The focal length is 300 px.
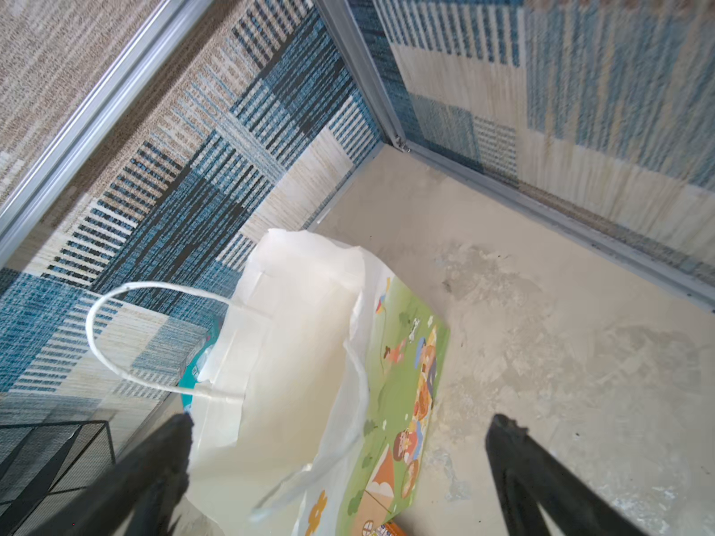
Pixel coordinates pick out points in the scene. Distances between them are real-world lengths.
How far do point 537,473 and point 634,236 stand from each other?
17.31 inches

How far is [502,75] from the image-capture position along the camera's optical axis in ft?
1.161

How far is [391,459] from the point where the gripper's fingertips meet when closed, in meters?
0.249

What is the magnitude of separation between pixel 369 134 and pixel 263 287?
1.552 ft

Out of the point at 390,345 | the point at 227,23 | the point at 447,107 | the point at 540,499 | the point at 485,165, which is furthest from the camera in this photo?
the point at 485,165

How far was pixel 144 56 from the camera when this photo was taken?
0.323 meters

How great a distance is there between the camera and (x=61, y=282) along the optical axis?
0.434 meters

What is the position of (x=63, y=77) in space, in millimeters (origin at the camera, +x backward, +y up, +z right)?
(-324, 205, -340)

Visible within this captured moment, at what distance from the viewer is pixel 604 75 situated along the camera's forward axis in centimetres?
27.4

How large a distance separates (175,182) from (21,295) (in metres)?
0.267

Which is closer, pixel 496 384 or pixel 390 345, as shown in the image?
pixel 390 345

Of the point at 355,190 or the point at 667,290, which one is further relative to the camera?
the point at 355,190

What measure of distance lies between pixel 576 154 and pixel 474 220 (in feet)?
0.486

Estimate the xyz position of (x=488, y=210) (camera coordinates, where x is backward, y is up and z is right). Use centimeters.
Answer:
(-48.1, 8.4, 20.2)

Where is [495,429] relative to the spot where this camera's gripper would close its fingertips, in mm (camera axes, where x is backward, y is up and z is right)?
(-1, 3, 48)

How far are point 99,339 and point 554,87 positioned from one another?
75.9cm

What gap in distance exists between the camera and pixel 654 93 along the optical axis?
256 millimetres

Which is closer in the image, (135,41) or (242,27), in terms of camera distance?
(135,41)

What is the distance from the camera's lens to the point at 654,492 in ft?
1.028

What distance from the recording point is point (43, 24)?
29.4 centimetres

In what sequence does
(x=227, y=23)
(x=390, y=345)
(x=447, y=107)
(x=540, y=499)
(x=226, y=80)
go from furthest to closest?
(x=447, y=107), (x=226, y=80), (x=227, y=23), (x=390, y=345), (x=540, y=499)

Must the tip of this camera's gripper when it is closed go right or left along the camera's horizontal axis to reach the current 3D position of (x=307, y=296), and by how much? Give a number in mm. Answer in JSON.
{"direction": "left", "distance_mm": 44}

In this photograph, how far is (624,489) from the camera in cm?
32.2

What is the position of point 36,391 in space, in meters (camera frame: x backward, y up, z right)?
(-0.497, -0.204, -0.567)

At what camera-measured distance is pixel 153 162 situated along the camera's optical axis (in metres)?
0.431

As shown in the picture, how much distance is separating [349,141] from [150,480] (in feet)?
2.047

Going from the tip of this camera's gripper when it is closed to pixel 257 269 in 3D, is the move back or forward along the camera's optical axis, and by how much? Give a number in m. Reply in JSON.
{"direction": "forward", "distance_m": 0.178}
